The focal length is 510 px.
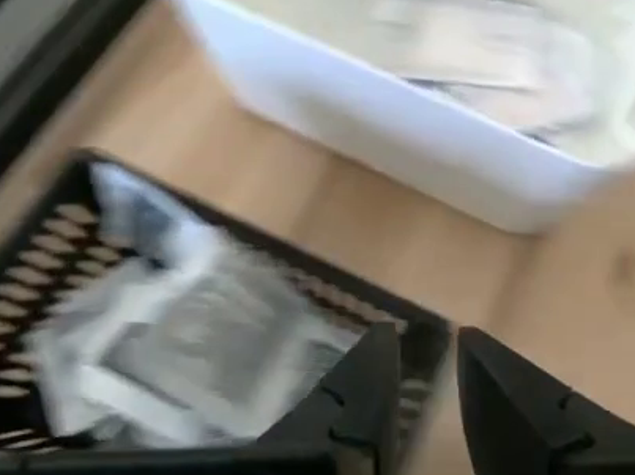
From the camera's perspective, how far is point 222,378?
0.17 m

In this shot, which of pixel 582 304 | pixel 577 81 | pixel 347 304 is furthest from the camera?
pixel 577 81

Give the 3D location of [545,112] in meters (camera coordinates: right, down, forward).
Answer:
(0.110, -0.060, 0.235)

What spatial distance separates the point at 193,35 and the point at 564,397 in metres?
0.27

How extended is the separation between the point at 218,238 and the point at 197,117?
10.0 centimetres

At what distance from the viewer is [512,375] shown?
7.6 centimetres

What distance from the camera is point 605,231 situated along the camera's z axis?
0.22 meters

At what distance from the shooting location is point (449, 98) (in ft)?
0.80

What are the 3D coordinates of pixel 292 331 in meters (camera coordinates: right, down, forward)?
(-0.009, 0.034, 0.187)

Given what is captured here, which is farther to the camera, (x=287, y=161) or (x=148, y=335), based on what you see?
(x=287, y=161)

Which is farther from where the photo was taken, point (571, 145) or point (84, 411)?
point (571, 145)

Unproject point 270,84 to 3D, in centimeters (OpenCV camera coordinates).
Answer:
(-1.9, -6.3, 21.7)

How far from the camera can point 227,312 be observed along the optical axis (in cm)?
19.0

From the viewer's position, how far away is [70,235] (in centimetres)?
20.6

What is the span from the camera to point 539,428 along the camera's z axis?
6.0 centimetres

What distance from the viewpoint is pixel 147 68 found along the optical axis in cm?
27.5

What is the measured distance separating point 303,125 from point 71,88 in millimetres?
119

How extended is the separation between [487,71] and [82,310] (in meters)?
0.21

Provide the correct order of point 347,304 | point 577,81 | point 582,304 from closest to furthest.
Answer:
point 347,304 < point 582,304 < point 577,81

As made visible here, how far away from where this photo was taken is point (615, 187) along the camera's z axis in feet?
0.75

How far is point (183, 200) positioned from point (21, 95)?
0.398ft

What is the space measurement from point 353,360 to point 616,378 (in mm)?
170

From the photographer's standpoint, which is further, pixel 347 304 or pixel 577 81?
pixel 577 81
